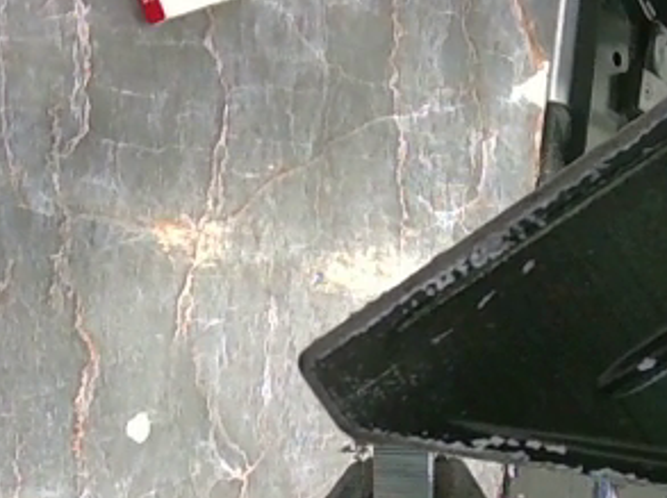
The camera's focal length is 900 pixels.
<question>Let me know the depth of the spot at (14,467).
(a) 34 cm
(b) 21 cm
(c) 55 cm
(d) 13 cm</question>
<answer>b</answer>
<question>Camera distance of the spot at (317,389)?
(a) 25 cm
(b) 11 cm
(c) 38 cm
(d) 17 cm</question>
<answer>b</answer>
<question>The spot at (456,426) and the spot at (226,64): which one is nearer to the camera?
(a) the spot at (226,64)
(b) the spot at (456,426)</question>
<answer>b</answer>
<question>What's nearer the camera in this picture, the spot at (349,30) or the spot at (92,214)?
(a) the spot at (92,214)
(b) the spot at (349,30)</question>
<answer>a</answer>
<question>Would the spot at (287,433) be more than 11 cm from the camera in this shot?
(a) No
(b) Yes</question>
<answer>b</answer>
